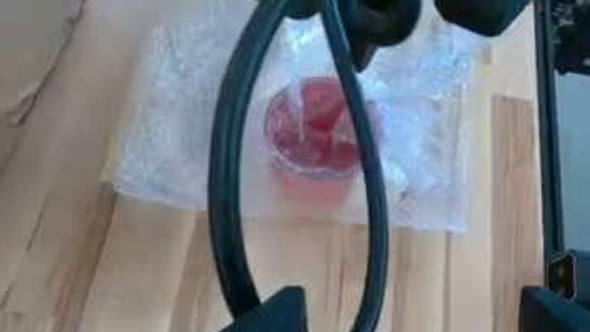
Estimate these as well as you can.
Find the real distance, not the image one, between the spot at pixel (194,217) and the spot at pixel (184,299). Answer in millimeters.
From the spot at pixel (194,217) to the spot at pixel (184,299) it is 72 mm.
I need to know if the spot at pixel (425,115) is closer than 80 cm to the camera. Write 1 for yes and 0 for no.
1
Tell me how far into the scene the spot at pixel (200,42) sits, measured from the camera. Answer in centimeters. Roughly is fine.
The spot at pixel (200,42) is at a depth of 57 cm.
